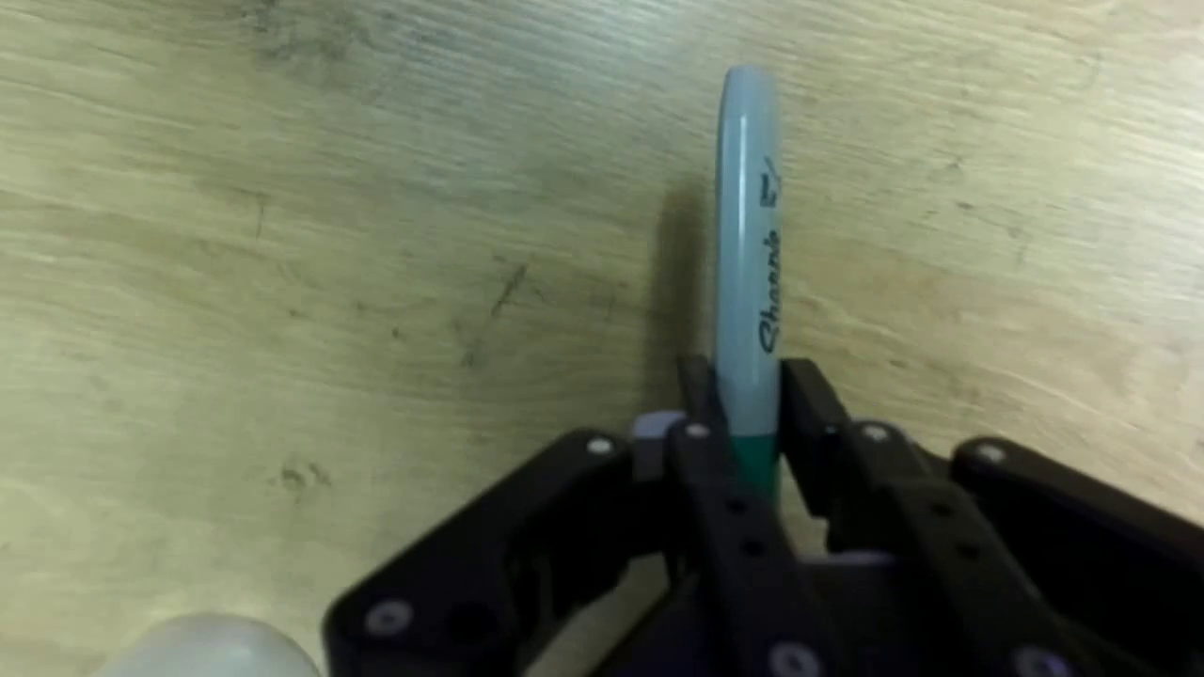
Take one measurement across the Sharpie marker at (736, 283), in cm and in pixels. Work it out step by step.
True size ≈ 1.5 cm
Edges: (713, 283), (779, 284)
Apparent size = √((779 − 713)² + (284 − 283)²) = 66 px
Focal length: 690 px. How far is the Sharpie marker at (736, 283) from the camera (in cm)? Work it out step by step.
Distance = focal length × true size ÷ apparent size = 690 × 1.5 ÷ 66 = 15.7 cm
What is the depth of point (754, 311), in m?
0.156
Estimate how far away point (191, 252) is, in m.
0.233
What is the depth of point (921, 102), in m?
0.233
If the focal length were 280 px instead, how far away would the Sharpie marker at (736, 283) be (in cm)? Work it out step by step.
Distance = focal length × true size ÷ apparent size = 280 × 1.5 ÷ 66 = 6.4 cm
